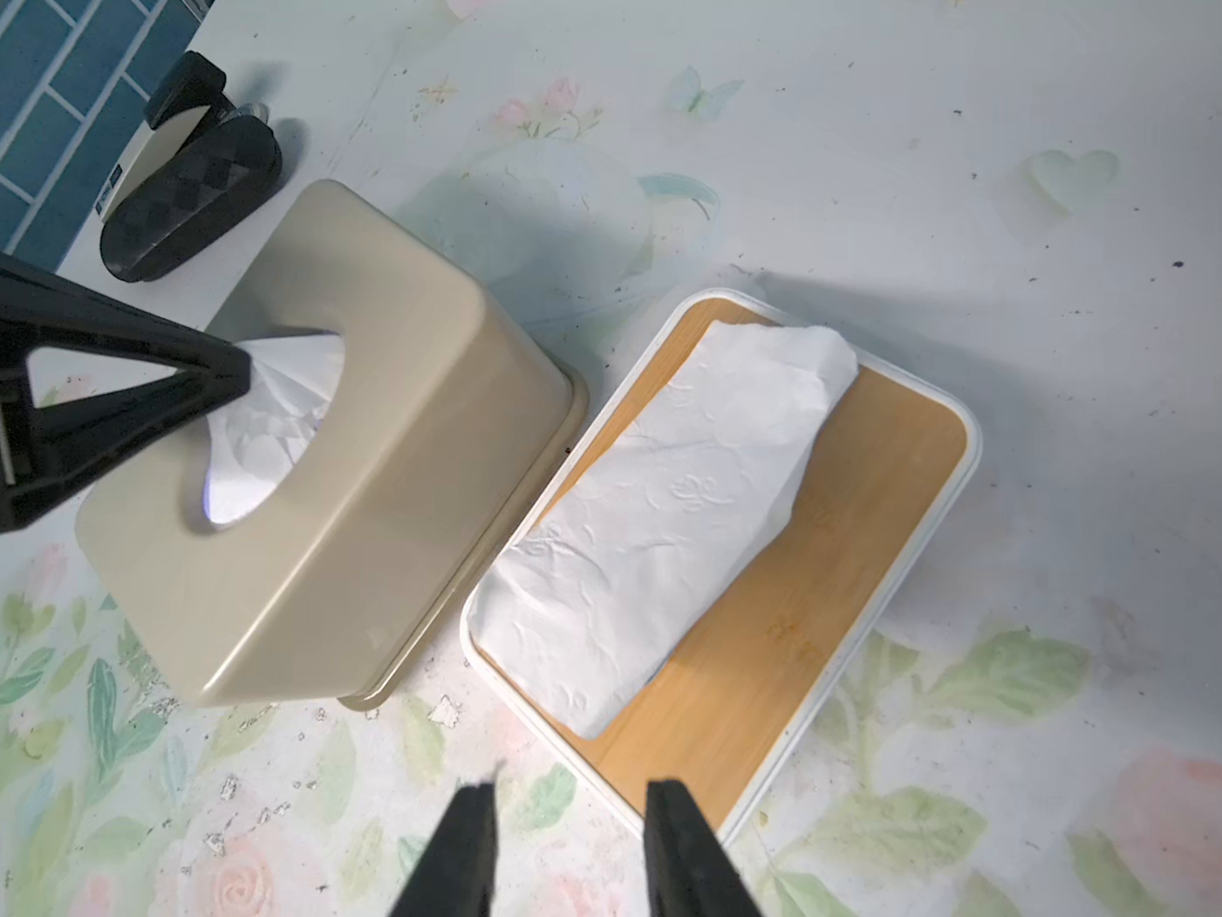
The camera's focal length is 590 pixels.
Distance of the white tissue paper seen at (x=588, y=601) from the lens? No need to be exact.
About 0.17 m.
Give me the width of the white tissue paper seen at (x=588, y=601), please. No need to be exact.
That'd be about 0.06 m.
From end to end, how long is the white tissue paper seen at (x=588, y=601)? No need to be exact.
It's about 0.14 m long.
